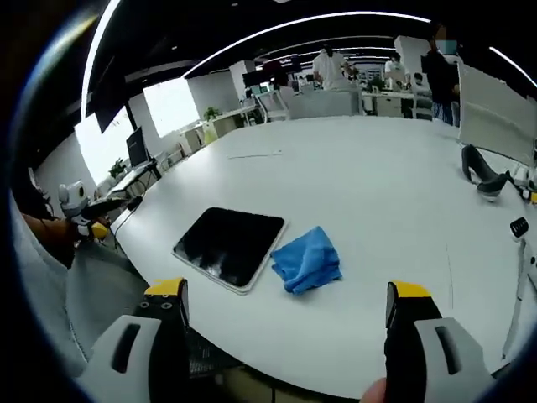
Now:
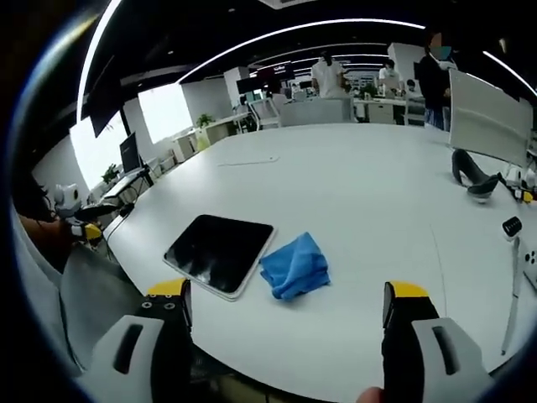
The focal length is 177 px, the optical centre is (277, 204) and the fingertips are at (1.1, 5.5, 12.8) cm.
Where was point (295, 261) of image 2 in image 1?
[307, 255]
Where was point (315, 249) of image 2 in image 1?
[328, 244]
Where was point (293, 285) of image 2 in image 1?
[305, 280]
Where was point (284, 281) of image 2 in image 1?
[296, 275]
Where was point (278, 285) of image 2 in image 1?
[290, 279]
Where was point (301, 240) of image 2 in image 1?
[313, 234]
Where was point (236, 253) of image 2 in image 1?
[247, 247]
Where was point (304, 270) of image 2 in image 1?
[316, 264]
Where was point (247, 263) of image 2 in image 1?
[258, 256]
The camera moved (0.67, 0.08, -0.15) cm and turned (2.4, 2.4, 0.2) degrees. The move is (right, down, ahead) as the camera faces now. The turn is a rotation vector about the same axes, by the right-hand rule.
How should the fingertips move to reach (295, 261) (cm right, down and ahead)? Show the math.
Same point in image 1: (307, 255)
Lens distortion: small
Corrected for the turn = (307, 255) rotated by (-2.4, -2.4, -0.2) degrees = (300, 263)
Shift in x = 300 - 295 = 5 px, too small to triangulate
Depth ≈ 23.0 cm
Right of the camera ≈ 2.5 cm
Down from the camera ≈ 7.6 cm
Offset = (right, down, depth) - fingertips = (2.5, 7.6, 23.0) - (1.1, 5.5, 12.8) = (1.4, 2.1, 10.2) cm
Between the fingers? no
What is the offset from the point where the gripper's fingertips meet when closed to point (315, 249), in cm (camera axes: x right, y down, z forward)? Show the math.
Same point in image 1: (328, 244)
Lens distortion: small
Corrected for the turn = (328, 244) rotated by (-2.4, -2.4, -0.2) degrees = (321, 251)
Shift in x = 321 - 315 = 6 px, too small to triangulate
Depth ≈ 24.6 cm
Right of the camera ≈ 5.6 cm
Down from the camera ≈ 6.5 cm
Offset = (right, down, depth) - fingertips = (5.6, 6.5, 24.6) - (1.1, 5.5, 12.8) = (4.5, 1.0, 11.8) cm
Between the fingers? no
